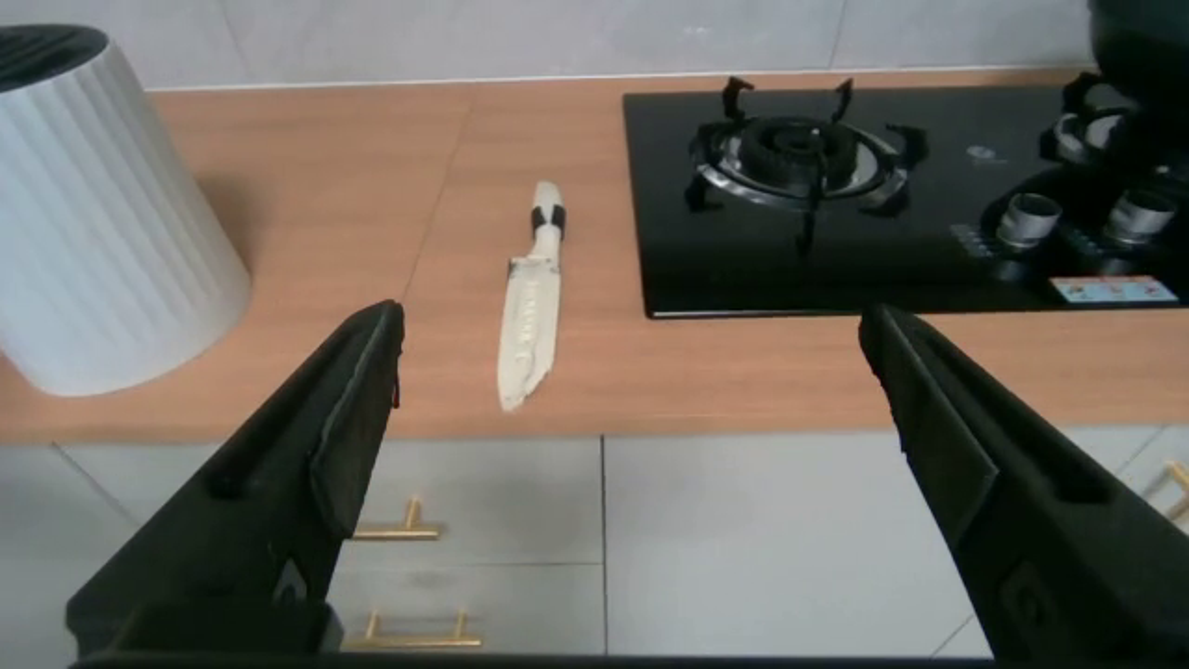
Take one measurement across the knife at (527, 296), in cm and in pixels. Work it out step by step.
Real size ≈ 4.3 cm
Opposite edges: (506, 294), (558, 299)
Apparent size = √((558 − 506)² + (299 − 294)²) = 52 px
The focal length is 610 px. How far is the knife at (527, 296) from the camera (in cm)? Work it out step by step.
Depth = focal length × real size ÷ apparent size = 610 × 4.3 ÷ 52 = 50.4 cm
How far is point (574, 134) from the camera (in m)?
0.703
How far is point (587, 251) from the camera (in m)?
0.546
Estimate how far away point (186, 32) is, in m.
0.821
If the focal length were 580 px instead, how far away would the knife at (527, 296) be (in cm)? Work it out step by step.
Depth = focal length × real size ÷ apparent size = 580 × 4.3 ÷ 52 = 48.0 cm
